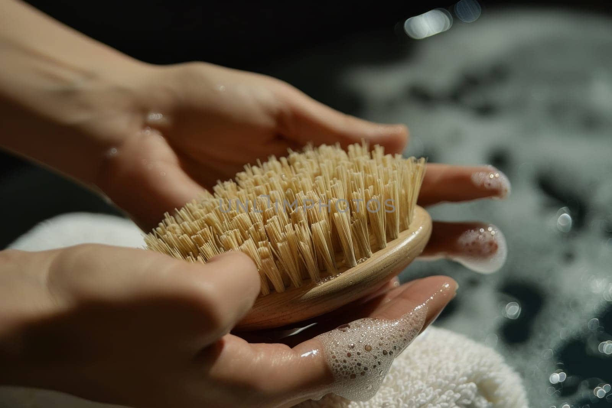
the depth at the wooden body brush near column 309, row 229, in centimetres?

30.0 cm

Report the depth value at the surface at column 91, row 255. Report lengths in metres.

0.268 m

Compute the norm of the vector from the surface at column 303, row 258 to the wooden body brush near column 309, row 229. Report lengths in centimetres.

1.2 cm

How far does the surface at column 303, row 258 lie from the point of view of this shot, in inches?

11.7 in

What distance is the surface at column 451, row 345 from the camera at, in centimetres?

34.4 cm

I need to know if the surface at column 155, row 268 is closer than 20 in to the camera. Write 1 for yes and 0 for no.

1

